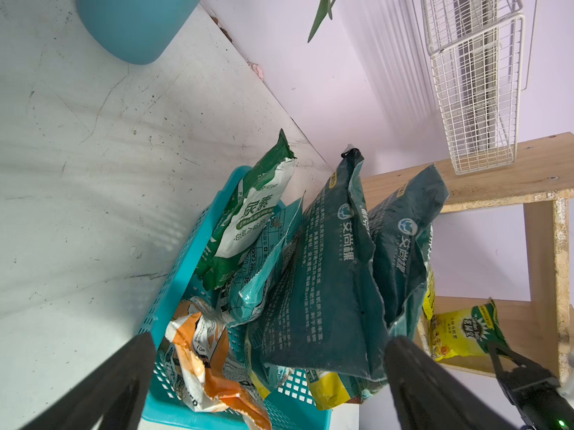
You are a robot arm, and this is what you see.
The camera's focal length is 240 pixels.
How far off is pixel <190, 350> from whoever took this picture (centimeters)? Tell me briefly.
Measured from the camera, pixel <190, 350> is 18.3 centimeters away.

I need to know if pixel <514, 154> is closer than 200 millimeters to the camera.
No.

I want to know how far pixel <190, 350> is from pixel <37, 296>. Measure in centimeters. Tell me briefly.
The distance from pixel <190, 350> to pixel <37, 296> is 16.5 centimeters.

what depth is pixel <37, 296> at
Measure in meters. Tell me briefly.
Looking through the camera, pixel <37, 296> is about 0.215 meters away.

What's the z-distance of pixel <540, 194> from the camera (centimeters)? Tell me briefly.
In this image, the depth of pixel <540, 194> is roughly 35.7 centimeters.

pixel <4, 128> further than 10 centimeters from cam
Yes.

